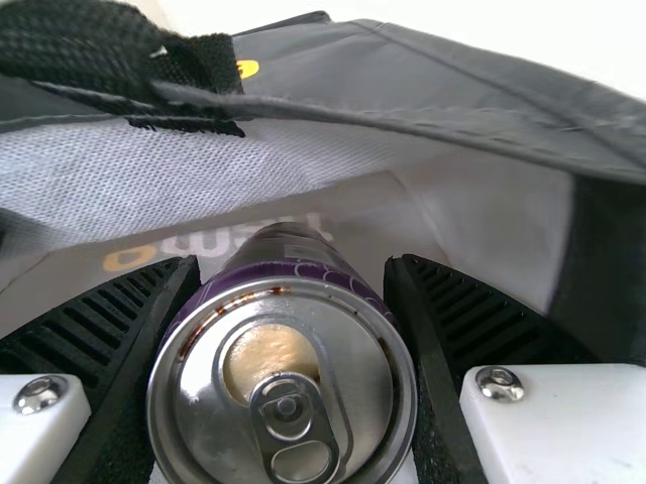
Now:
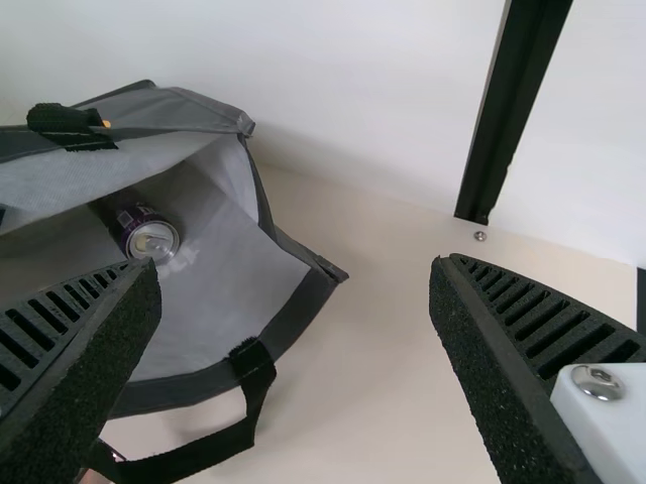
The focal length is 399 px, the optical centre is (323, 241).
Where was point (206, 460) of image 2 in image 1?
out of view
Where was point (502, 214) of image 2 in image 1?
out of view
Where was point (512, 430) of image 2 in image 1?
on the gripper
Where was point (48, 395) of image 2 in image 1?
on the gripper
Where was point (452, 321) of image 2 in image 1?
on the gripper
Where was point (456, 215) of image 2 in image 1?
out of view
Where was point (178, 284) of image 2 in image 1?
hidden
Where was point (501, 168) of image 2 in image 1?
out of view
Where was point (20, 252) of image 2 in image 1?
hidden
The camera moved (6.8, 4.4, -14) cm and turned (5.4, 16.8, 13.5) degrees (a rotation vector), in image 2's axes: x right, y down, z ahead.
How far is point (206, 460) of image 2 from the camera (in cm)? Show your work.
Match in image 1: out of view, so can't triangulate
Estimated depth ≈ 32.8 cm
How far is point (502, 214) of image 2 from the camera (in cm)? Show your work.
Match in image 1: out of view, so can't triangulate
Estimated depth ≈ 44.4 cm
